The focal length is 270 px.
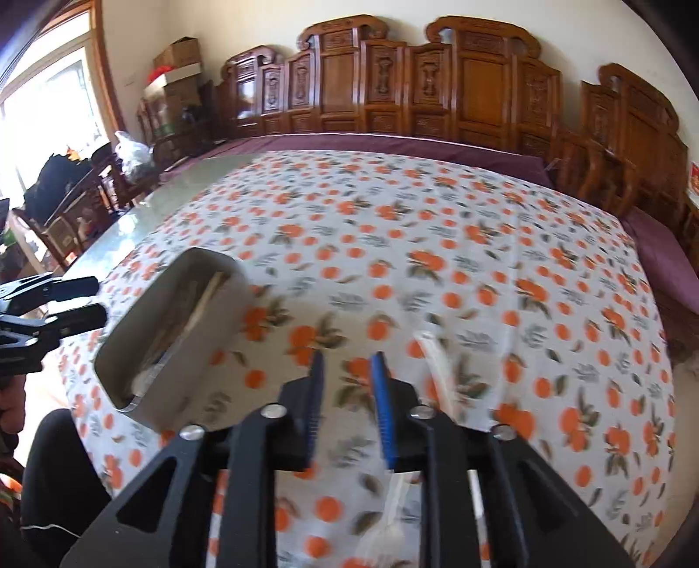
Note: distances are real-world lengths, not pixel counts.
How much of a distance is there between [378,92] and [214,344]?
4.236ft

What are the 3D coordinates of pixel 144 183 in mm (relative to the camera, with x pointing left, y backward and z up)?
(1379, -1320, 754)

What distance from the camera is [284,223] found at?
0.412 m

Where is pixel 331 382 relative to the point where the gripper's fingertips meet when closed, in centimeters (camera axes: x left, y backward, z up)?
(1.5, -9.9, -4.0)

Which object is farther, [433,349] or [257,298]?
[257,298]

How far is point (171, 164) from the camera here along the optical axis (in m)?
1.369

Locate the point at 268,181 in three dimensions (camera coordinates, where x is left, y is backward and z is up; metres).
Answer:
(0.179, -0.551, 0.256)

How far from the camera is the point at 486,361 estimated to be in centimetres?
22.1

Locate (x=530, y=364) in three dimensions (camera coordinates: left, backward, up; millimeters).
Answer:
(-175, -209, -67)

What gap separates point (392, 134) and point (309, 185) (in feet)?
2.784

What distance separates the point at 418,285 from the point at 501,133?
104.5 cm

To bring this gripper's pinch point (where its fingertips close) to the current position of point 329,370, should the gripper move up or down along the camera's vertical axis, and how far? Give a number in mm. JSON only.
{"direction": "down", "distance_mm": 32}

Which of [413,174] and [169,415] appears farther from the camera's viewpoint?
[413,174]

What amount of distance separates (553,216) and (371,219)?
0.339 metres

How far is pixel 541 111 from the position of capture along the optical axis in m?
0.695

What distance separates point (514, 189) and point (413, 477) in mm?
526

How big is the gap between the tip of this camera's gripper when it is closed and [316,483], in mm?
118

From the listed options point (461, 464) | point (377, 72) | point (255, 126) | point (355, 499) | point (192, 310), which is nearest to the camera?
point (461, 464)

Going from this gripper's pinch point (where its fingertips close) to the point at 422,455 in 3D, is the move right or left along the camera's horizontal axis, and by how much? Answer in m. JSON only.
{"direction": "right", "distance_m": 0.019}

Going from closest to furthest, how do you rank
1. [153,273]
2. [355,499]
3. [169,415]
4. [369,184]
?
[355,499]
[169,415]
[153,273]
[369,184]

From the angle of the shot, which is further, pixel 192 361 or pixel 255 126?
pixel 255 126

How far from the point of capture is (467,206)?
1.300 feet

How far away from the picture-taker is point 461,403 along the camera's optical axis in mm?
199

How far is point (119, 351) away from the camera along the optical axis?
0.234m

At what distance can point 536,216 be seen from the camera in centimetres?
36.8

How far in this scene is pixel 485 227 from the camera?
0.354 m

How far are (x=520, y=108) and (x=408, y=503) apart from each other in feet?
4.231
